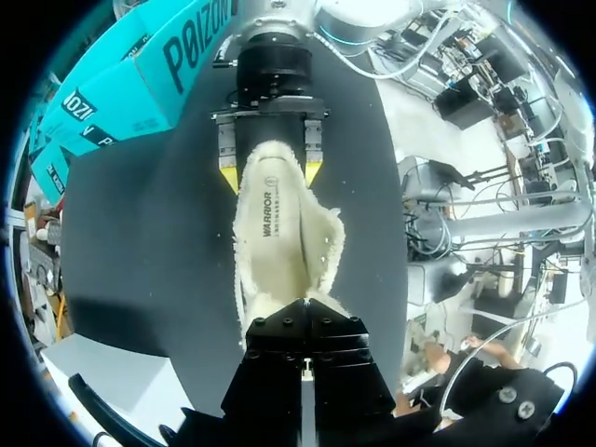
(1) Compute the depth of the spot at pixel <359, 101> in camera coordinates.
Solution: Somewhere near 30.0 cm.
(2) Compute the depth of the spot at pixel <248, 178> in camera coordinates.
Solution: Somewhere near 20.4 cm.
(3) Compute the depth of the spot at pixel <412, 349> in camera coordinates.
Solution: Somewhere near 112.7 cm.
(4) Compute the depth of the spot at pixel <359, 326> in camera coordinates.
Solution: Somewhere near 7.4 cm.
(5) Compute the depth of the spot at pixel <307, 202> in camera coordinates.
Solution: Somewhere near 20.6 cm.
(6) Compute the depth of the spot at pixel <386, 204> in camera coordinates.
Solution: Somewhere near 28.9 cm.
